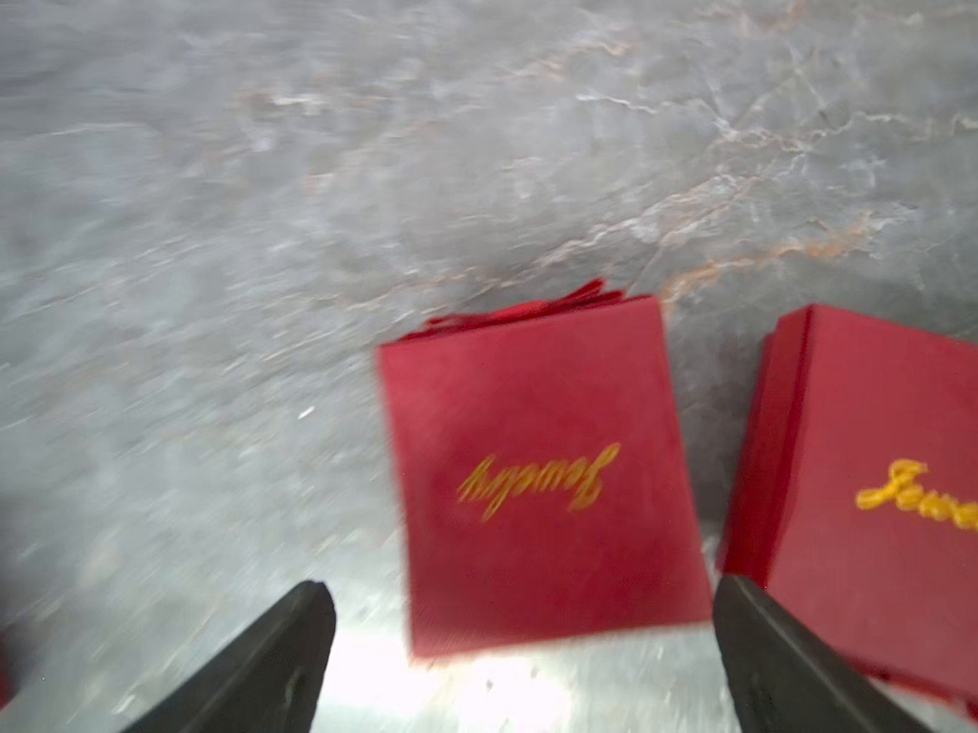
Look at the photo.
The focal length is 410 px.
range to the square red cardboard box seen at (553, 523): 11.2 cm
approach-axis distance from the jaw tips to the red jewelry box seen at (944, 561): 1.1 cm
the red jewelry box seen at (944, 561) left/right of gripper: right
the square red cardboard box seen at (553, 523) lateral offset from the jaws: 0.7 cm right
